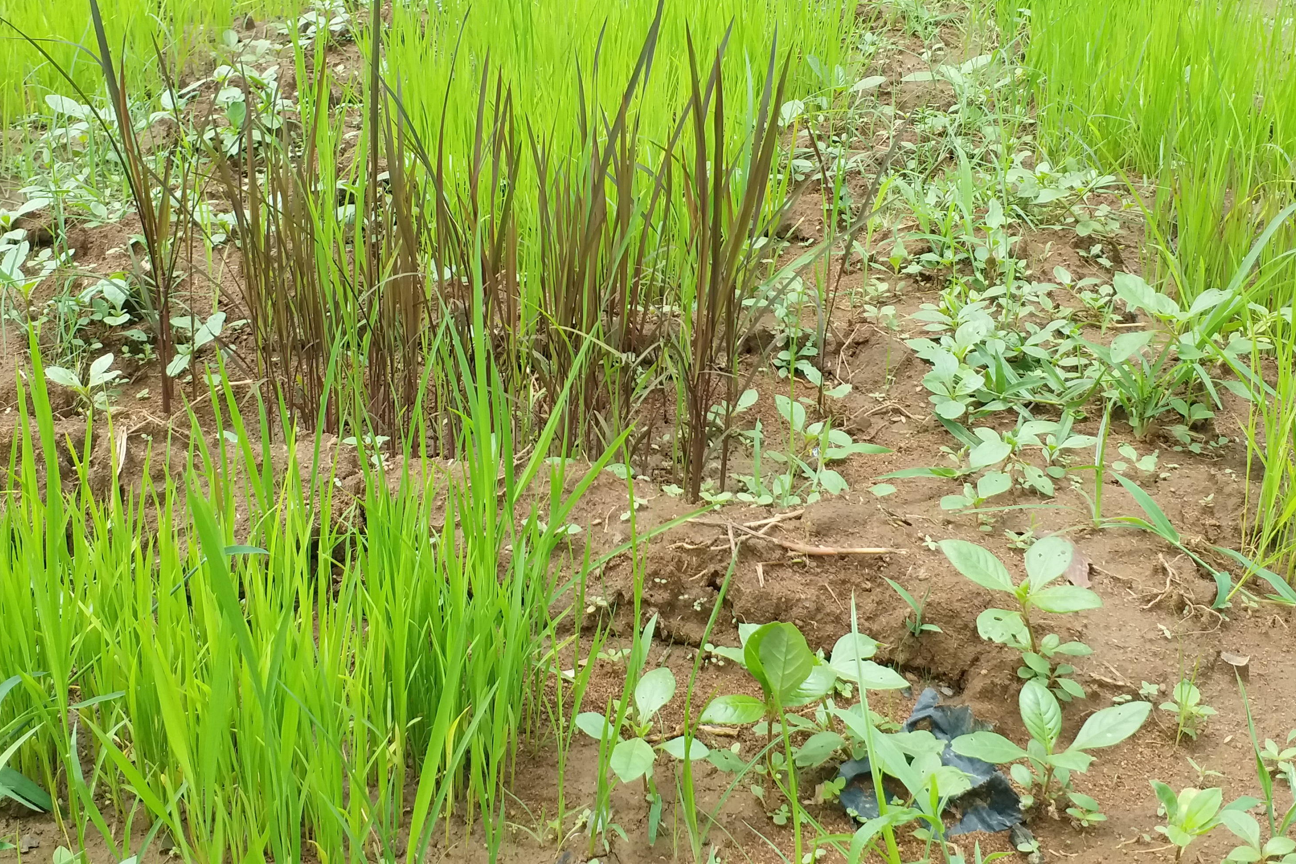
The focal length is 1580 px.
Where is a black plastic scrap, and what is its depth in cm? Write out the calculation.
Position in the image: (966, 806)
Opposite edges: (848, 761), (1037, 838)
Apparent size = √((1037 - 848)² + (838 - 761)²) = 204 px
Actual size ≈ 12.0 cm
Depth = focal length · actual size / apparent size = 1580 · 12.0 / 204 = 92.9 cm
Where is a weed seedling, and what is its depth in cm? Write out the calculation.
Position in the image: (1045, 753)
Opposite edges: (950, 746), (1151, 714)
Apparent size = √((1151 - 950)² + (746 - 714)²) = 204 px
Actual size ≈ 12.0 cm
Depth = focal length · actual size / apparent size = 1580 · 12.0 / 204 = 92.9 cm
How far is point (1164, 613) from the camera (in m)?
1.097
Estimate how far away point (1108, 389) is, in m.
1.319
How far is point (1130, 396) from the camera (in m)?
1.305
